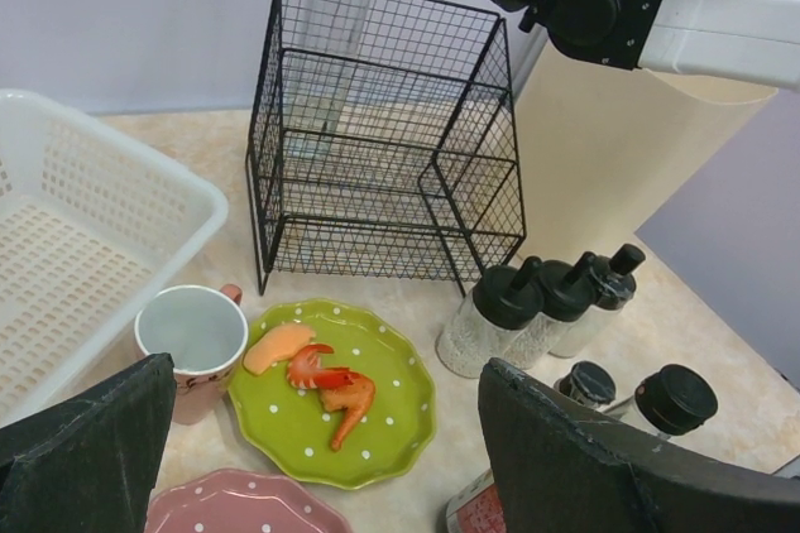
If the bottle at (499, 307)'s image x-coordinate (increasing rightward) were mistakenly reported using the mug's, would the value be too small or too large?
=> too small
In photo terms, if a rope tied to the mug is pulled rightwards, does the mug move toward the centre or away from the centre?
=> toward the centre
